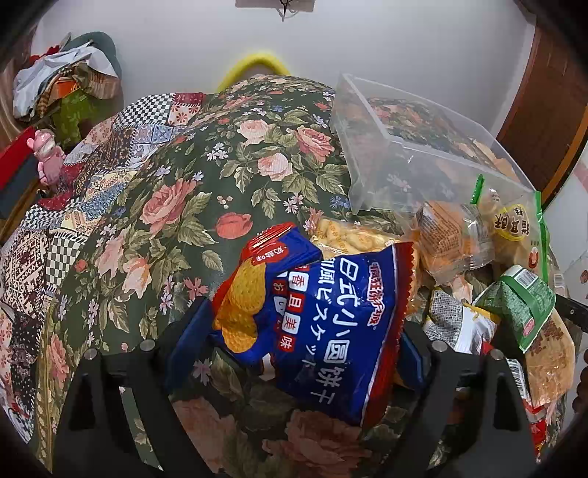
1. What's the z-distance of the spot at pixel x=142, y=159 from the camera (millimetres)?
540
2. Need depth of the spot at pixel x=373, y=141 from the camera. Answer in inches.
5.5
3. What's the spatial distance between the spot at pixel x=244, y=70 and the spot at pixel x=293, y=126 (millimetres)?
1136
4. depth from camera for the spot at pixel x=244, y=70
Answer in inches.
39.0
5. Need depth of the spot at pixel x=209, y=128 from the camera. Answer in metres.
0.235
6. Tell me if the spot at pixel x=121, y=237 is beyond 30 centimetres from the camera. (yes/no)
no
